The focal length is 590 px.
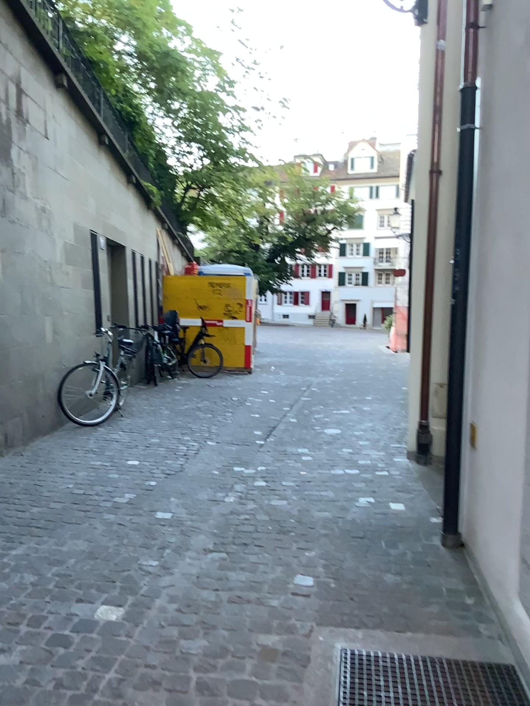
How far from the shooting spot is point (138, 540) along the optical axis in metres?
3.30

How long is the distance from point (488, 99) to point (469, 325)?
1120 mm

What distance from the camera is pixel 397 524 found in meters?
3.63

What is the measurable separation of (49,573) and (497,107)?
3.06 m

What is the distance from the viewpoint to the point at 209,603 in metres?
2.62

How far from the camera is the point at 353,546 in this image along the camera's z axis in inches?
129

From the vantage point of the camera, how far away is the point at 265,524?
364 cm

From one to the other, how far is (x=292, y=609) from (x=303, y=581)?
27 cm

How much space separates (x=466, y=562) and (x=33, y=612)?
211 centimetres

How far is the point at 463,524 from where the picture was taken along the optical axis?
3.23m

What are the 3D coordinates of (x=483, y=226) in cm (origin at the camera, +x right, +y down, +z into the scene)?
(111, -60, 298)

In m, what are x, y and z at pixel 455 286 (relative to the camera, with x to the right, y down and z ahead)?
(1.05, -0.32, 3.22)

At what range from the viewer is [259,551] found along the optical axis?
3209 mm

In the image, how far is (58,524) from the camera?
3.49 meters

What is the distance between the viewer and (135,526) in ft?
11.5

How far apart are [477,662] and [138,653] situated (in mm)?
1286

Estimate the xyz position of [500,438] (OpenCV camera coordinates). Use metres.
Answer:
(1.03, 0.41, 2.56)
